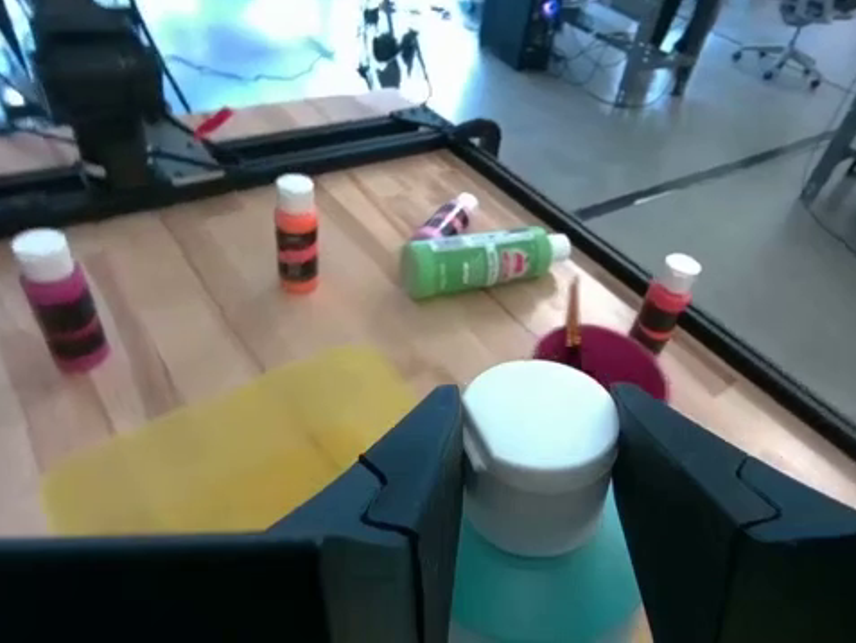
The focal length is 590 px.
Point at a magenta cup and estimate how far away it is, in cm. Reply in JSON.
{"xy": [616, 358], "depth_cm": 33.7}
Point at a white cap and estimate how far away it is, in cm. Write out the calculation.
Position in the image: (42, 254)
Endpoints: (34, 230), (51, 281)
Apparent size = √((51 − 34)² + (281 − 230)²) = 54 px
Real size ≈ 3.3 cm
Depth = focal length × real size / apparent size = 590 × 3.3 / 54 = 36.1 cm
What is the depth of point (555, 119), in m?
2.989
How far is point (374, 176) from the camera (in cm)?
66.4
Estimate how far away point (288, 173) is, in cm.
61.9
